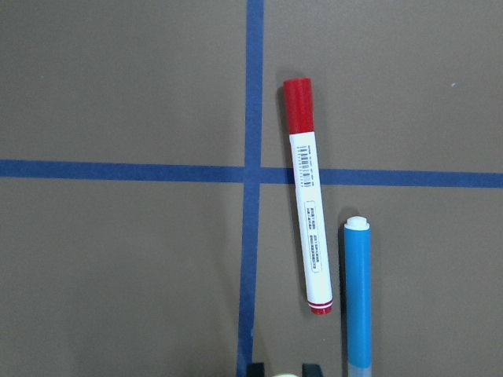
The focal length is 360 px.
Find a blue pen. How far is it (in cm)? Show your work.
Location: (357, 298)
Opposite edges: (345, 296), (370, 296)
Apparent size = 370 - 345 = 25 px
Physical size ≈ 1.5 cm
Depth = focal length * physical size / apparent size = 360 * 1.5 / 25 = 21.6 cm
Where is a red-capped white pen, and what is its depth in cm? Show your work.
Location: (308, 197)
Opposite edges: (296, 78), (319, 313)
Apparent size = sqrt((319 - 296)^2 + (313 - 78)^2) = 236 px
Physical size ≈ 14.2 cm
Depth = focal length * physical size / apparent size = 360 * 14.2 / 236 = 21.7 cm
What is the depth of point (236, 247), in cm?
22.5
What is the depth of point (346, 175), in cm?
22.7
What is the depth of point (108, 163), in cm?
21.0
